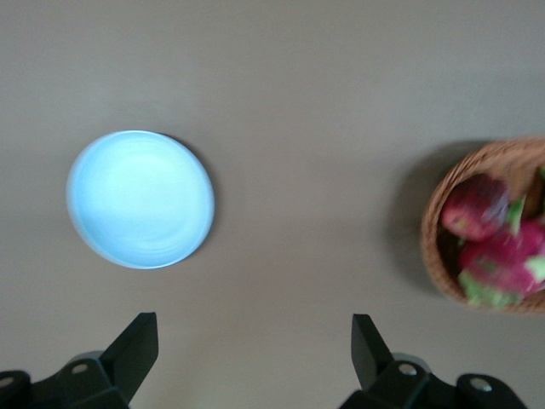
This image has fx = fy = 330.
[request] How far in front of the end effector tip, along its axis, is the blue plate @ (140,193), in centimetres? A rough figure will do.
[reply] 32 centimetres
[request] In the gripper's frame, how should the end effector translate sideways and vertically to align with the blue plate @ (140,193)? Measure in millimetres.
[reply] left: 184 millimetres; up: 55 millimetres
